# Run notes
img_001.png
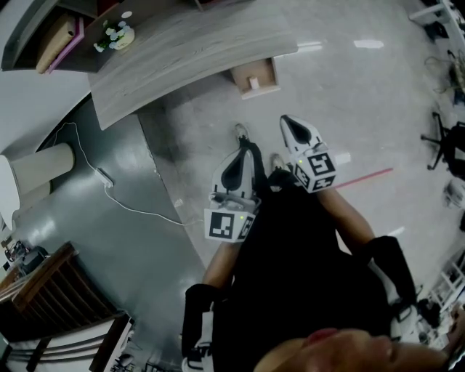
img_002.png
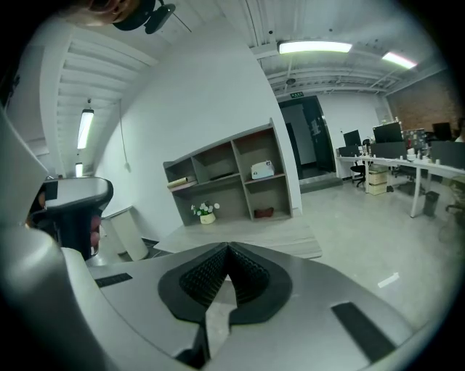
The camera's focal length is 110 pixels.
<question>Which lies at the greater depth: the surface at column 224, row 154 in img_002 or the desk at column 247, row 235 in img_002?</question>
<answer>the surface at column 224, row 154 in img_002</answer>
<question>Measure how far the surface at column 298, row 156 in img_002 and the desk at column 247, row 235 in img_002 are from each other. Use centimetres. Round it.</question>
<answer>365 cm</answer>
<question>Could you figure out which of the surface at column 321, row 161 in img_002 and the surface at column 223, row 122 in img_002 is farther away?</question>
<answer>the surface at column 321, row 161 in img_002</answer>
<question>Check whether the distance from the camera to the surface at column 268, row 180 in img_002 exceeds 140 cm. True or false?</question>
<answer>false</answer>
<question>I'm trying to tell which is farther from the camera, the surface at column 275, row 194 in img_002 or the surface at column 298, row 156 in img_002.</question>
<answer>the surface at column 298, row 156 in img_002</answer>
